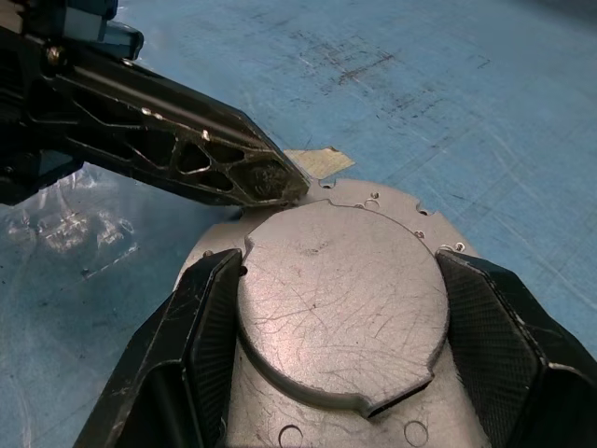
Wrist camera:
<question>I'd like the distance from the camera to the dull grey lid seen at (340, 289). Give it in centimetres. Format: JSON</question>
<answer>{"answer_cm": 9.3}</answer>
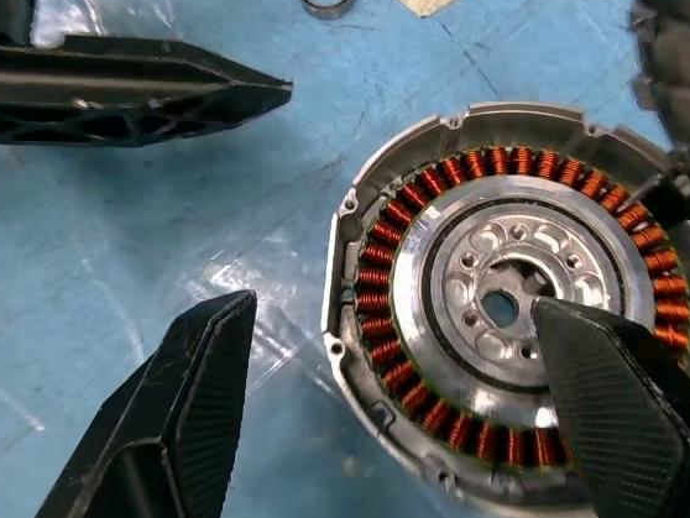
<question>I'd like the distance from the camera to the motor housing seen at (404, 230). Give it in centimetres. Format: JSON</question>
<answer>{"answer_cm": 12.3}</answer>
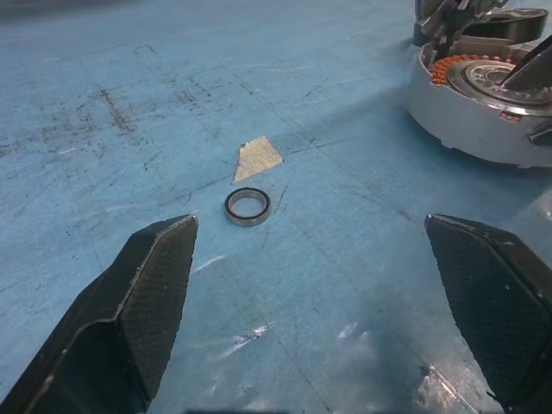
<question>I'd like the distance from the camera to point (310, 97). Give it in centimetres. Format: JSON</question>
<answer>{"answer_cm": 21.7}</answer>
